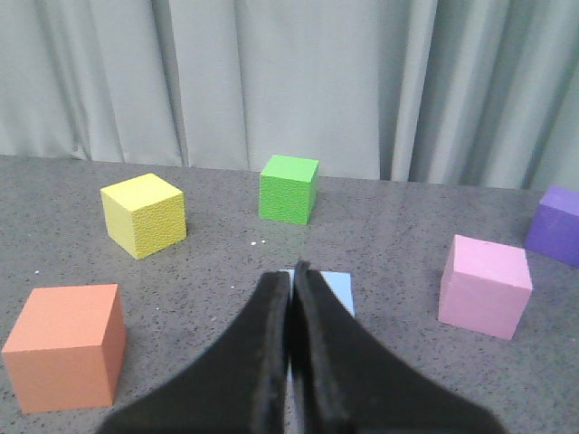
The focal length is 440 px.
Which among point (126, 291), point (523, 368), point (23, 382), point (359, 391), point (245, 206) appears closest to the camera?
point (359, 391)

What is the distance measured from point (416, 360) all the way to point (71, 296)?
27.6 centimetres

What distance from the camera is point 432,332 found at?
398 mm

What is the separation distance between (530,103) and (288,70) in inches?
12.97

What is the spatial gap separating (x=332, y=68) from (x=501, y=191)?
0.30 m

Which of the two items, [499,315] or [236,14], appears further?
[236,14]

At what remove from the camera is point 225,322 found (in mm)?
396

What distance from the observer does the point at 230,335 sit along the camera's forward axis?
0.270 feet

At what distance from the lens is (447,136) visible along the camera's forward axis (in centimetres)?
64.2

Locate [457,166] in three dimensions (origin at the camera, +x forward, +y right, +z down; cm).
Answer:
(67.5, 25.3, -4.6)

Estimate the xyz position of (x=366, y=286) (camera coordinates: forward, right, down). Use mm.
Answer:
(449, 78, 90)

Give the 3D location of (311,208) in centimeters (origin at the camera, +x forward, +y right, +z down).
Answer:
(55.8, 2.7, 1.5)

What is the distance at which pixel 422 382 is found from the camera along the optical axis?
6.7cm

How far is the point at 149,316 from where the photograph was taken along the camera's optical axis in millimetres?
397

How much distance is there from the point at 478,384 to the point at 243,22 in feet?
1.60

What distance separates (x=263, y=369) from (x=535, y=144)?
68.8cm

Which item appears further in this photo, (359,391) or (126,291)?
(126,291)

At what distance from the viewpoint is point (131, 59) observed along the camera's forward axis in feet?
1.92

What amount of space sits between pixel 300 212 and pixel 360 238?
0.08 metres

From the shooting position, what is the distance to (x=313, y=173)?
531 millimetres

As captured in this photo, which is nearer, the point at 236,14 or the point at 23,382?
the point at 23,382

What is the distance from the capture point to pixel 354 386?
65 millimetres

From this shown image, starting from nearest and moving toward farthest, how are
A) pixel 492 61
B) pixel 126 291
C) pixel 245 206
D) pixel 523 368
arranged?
pixel 523 368, pixel 126 291, pixel 245 206, pixel 492 61
